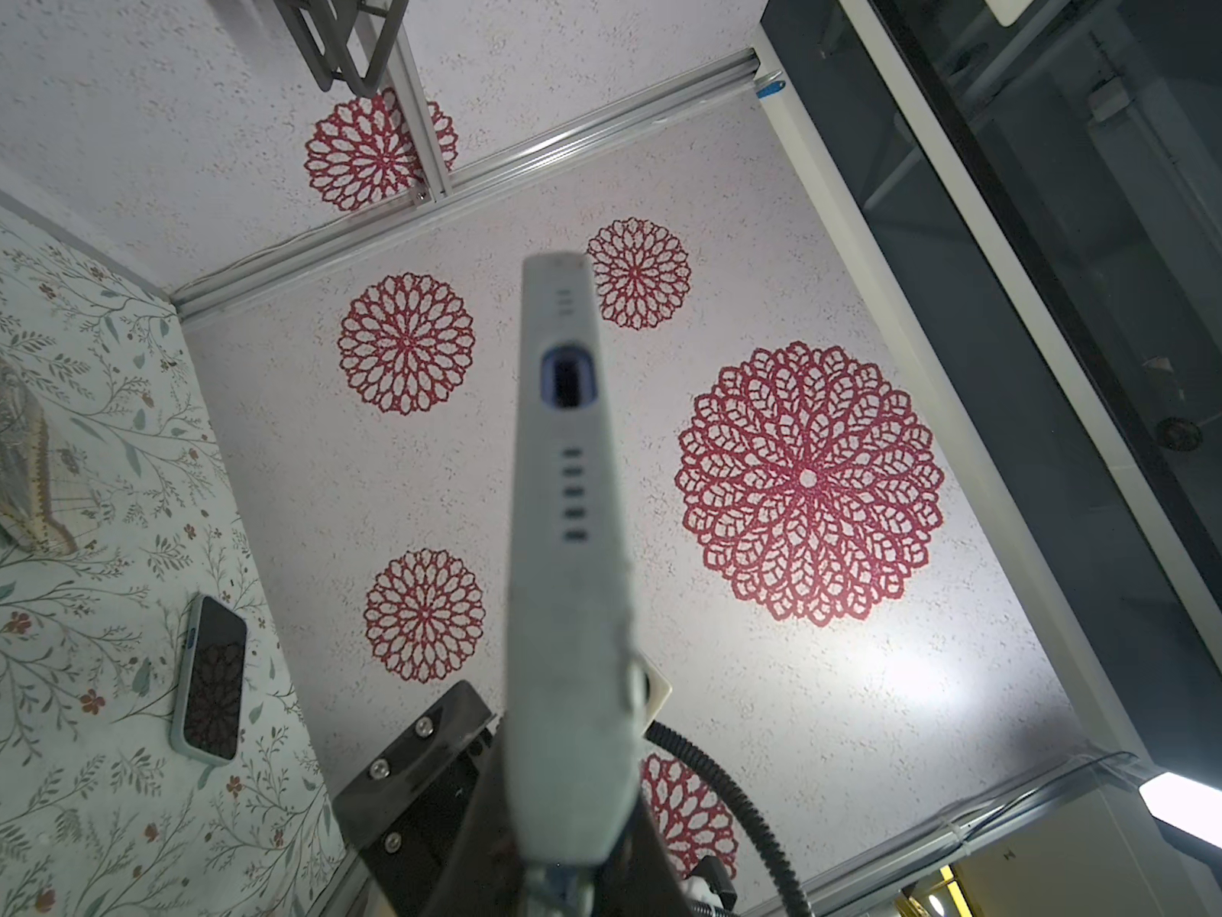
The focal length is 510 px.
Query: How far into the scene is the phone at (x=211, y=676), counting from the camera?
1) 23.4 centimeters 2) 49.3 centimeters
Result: 2
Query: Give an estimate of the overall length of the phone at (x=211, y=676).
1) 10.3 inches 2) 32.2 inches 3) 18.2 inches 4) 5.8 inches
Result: 4
